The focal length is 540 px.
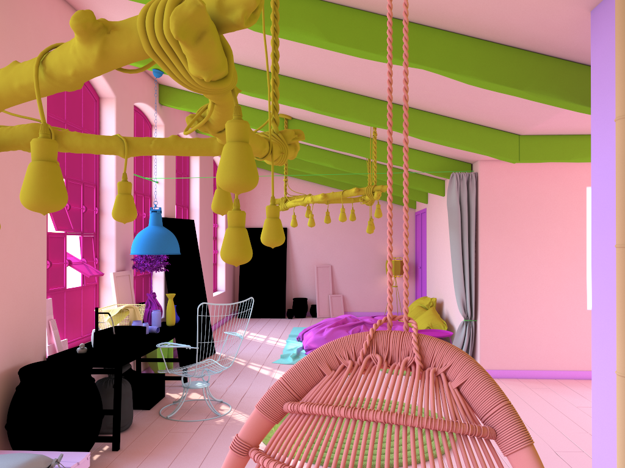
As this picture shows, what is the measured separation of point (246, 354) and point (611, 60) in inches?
281

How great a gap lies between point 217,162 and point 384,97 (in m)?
7.33

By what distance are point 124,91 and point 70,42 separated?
19.0ft

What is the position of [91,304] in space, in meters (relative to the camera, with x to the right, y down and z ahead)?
(-2.52, 0.73, 6.19)

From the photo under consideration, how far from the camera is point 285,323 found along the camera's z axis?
1224cm

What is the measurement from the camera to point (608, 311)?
2746 millimetres

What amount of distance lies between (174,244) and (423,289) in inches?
300

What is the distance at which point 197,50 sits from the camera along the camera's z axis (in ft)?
3.30

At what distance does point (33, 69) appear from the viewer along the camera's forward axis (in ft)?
4.22

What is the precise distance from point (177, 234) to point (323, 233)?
562cm

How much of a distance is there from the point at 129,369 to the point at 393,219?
866 cm

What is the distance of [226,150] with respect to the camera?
4.17ft

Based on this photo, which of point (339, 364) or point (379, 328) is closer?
point (339, 364)

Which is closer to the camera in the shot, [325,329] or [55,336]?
[55,336]

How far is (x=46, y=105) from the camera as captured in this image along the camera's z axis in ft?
15.8

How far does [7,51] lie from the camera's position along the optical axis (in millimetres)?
4255

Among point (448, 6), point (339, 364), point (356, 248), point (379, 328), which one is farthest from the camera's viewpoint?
point (356, 248)

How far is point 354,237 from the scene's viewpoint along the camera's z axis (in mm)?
13374

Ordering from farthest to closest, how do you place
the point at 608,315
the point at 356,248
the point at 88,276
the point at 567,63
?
the point at 356,248 > the point at 88,276 > the point at 567,63 > the point at 608,315

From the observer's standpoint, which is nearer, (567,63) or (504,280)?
(567,63)

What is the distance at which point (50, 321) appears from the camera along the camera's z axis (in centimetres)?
519

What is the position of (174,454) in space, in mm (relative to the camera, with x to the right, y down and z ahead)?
(-1186, 1839, 4643)

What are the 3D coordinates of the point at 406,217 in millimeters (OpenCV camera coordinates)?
(222, -53, 1285)
